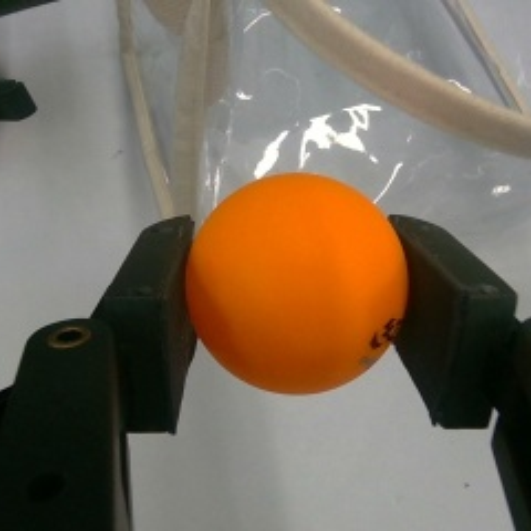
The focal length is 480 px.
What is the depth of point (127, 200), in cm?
32.1
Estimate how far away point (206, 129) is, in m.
0.162
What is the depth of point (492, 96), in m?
0.318
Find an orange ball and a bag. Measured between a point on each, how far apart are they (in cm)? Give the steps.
Orange ball: pixel (297, 264), depth ≈ 8.4 cm
Bag: pixel (470, 105), depth ≈ 8.9 cm
Gap across the image ≈ 4.4 cm
Depth gap = 8.9 - 8.4 = 0.5 cm
Distance = sqrt(gap across the image^2 + depth gap^2) = sqrt(4.4^2 + 0.5^2) = 4.4 cm
